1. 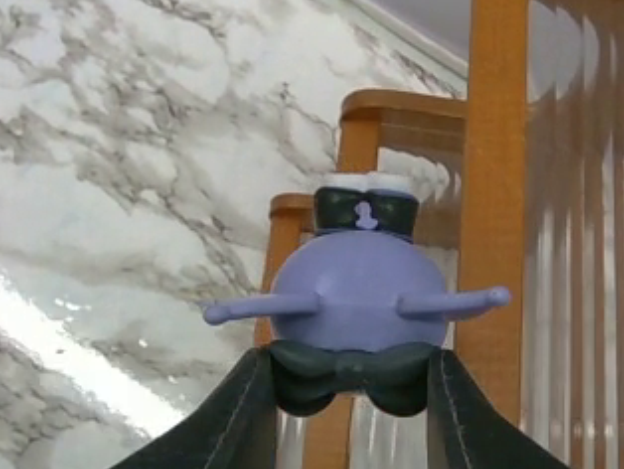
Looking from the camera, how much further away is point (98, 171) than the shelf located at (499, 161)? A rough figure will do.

Point (98, 171) sits 32 centimetres further back.

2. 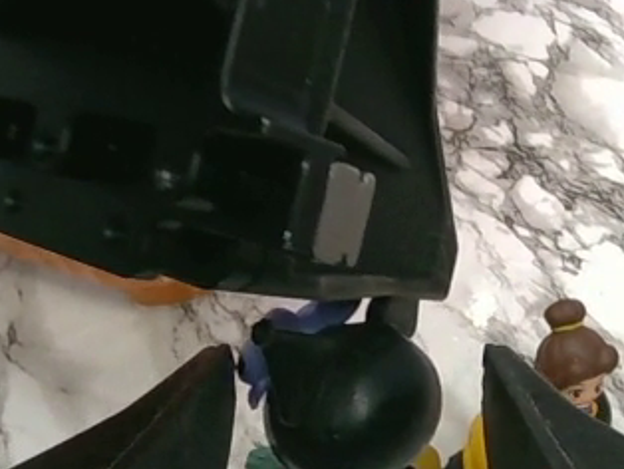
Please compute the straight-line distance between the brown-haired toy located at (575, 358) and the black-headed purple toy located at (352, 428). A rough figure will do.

About 18 centimetres apart.

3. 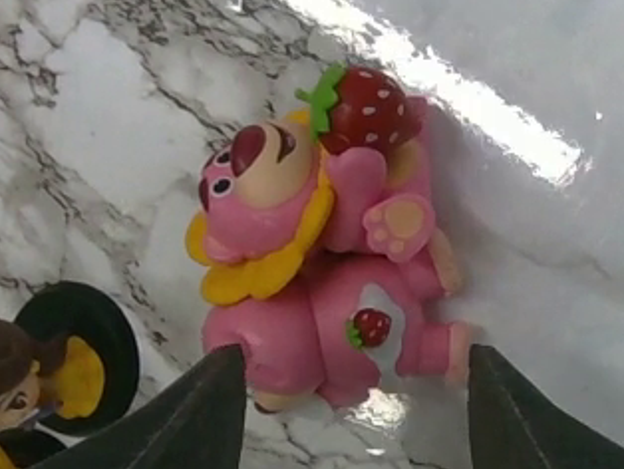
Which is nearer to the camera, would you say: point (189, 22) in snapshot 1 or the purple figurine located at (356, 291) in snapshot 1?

The nearer one is the purple figurine located at (356, 291) in snapshot 1.

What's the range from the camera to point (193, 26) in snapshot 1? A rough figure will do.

Around 62 centimetres.

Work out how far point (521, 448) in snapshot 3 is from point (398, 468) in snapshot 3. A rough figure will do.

The distance is about 12 centimetres.

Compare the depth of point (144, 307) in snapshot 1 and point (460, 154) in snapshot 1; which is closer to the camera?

Point (460, 154) in snapshot 1 is nearer.

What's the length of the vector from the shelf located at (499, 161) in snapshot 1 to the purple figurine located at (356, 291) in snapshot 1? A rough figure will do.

They're about 12 centimetres apart.

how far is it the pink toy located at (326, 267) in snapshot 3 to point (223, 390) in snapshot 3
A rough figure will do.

Roughly 6 centimetres.

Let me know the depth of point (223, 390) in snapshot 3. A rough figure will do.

Looks like 13 centimetres.

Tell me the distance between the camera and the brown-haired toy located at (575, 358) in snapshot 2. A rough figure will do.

Close to 30 centimetres.

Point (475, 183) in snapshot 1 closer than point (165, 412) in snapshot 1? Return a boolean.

true

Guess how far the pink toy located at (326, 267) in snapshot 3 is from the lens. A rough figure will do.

I'd estimate 19 centimetres.

